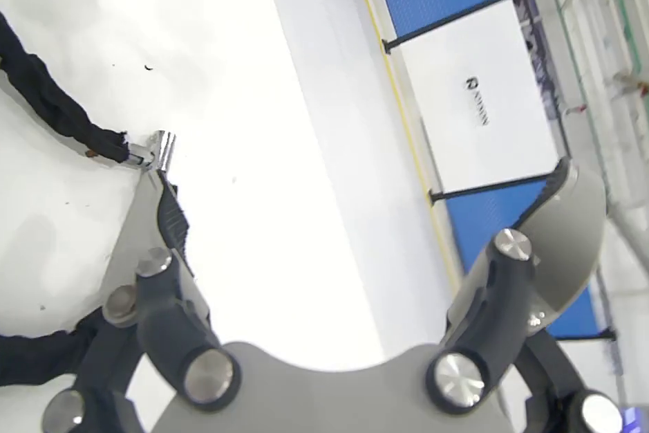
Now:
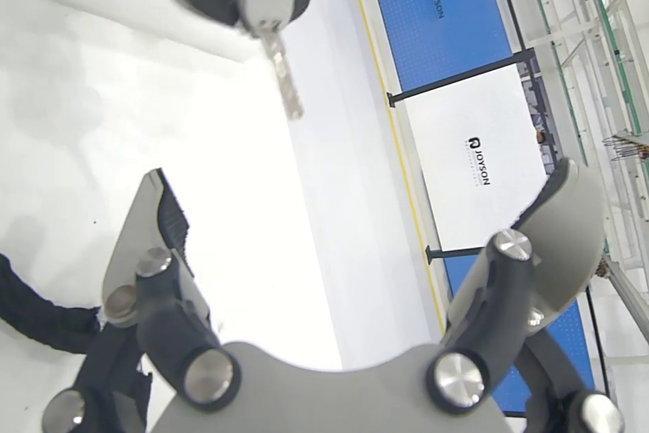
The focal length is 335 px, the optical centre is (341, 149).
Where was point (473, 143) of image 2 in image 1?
[471, 84]
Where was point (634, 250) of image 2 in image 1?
[635, 189]
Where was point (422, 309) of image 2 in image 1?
[428, 249]
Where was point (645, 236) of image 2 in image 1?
[646, 175]
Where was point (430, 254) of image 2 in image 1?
[432, 196]
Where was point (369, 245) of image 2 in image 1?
[373, 188]
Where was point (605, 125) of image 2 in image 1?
[606, 66]
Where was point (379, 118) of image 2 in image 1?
[375, 65]
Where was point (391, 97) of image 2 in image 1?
[386, 44]
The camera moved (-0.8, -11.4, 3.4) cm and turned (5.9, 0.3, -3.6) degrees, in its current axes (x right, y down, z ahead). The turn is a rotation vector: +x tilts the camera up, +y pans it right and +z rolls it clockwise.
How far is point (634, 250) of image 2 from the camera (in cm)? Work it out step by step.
Match in image 1: (635, 189)
Lens distortion: too large to triangulate
Estimated depth ≈ 387.2 cm
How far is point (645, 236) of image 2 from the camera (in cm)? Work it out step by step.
Match in image 1: (646, 175)
Lens distortion: too large to triangulate
Estimated depth ≈ 377.0 cm
